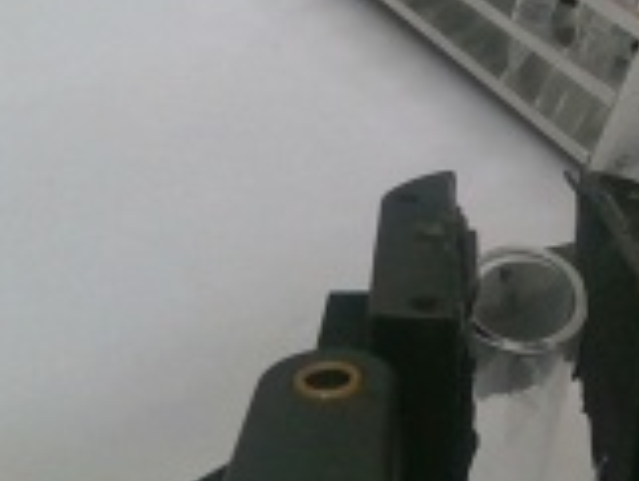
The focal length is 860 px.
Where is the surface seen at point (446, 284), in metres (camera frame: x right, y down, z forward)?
(0.013, 0.004, 0.085)

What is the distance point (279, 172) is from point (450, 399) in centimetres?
24.8

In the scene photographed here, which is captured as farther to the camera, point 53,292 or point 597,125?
point 597,125

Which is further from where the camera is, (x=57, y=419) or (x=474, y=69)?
(x=474, y=69)

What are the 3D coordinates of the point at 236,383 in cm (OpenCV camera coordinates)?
(-2.4, 4.2, 25.8)

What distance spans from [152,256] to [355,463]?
233mm

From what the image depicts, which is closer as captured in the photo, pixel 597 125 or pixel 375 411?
pixel 375 411

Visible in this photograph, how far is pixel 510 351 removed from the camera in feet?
0.356

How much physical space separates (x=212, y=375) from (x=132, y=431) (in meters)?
0.028

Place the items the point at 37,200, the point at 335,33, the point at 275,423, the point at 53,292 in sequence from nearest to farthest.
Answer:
1. the point at 275,423
2. the point at 53,292
3. the point at 37,200
4. the point at 335,33

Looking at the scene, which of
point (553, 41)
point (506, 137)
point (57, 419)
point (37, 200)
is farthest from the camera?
point (506, 137)

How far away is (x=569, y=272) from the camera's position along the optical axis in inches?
4.49

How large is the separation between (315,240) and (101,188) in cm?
7.6

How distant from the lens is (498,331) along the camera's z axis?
0.377ft

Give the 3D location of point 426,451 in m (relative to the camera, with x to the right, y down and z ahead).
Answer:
(0.010, 0.020, 0.081)

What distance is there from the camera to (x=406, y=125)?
1.156 feet

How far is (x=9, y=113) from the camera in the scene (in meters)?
0.331

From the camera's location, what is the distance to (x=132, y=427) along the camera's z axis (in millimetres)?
245

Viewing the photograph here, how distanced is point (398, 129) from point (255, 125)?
0.057 metres

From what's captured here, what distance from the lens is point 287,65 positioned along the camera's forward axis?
1.215 feet

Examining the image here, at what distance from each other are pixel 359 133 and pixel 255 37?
0.243ft

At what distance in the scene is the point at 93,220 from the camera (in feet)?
0.976

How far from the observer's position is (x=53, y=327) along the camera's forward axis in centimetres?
26.6
